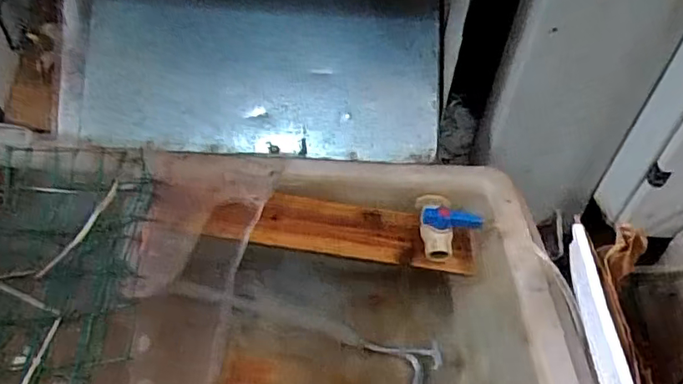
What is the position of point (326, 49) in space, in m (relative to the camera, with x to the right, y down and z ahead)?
(-0.022, -0.206, 0.786)

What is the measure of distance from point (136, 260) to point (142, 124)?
0.705 ft

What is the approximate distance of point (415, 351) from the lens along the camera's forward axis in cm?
74.1

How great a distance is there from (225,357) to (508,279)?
1.269ft

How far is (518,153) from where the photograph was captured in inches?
33.15

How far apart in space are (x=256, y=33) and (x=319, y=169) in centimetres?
21.8

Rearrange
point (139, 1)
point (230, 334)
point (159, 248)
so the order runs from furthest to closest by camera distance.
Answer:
point (139, 1) → point (230, 334) → point (159, 248)

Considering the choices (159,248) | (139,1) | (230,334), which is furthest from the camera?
(139,1)

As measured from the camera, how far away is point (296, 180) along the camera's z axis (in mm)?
750

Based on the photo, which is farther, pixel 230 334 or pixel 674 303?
pixel 674 303

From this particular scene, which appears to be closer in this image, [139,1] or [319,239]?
[319,239]

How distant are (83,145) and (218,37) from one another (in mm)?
238

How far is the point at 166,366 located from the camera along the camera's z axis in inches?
23.71

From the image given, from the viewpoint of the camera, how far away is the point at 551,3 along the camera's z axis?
0.667 m

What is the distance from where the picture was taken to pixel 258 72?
2.580ft

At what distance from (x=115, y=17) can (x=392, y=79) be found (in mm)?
417

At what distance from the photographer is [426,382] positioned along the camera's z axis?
72.4 centimetres

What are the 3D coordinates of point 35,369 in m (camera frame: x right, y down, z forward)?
(-0.320, 0.186, 0.569)

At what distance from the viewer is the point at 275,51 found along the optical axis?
0.790 meters

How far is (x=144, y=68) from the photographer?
0.783 metres

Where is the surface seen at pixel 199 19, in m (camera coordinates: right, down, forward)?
(-0.206, -0.249, 0.785)

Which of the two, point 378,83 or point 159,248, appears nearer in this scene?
point 159,248

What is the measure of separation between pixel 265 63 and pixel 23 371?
48.8 cm
